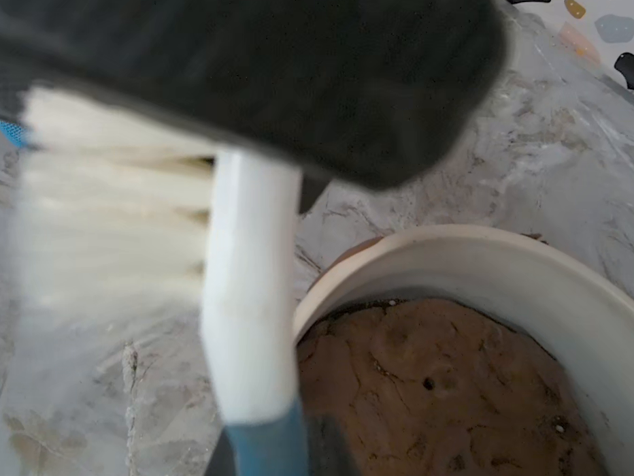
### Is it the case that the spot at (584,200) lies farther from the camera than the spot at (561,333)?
yep

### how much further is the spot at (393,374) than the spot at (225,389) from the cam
7.2in more distance.

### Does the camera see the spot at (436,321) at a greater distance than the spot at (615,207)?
nope

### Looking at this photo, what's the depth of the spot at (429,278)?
It's about 9.9in away.

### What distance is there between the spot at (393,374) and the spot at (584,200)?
My estimate is 11.9in.

